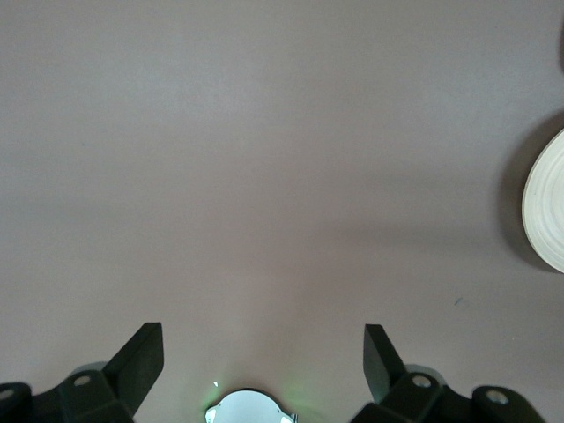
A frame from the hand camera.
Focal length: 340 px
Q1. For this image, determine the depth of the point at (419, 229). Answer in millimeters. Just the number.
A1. 614

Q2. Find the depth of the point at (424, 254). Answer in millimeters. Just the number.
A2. 625

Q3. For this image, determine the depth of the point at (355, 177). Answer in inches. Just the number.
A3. 23.5

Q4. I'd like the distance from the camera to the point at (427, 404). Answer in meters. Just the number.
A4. 0.095

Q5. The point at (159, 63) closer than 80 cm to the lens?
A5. Yes.

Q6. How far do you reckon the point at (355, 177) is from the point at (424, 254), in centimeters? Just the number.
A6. 19.3

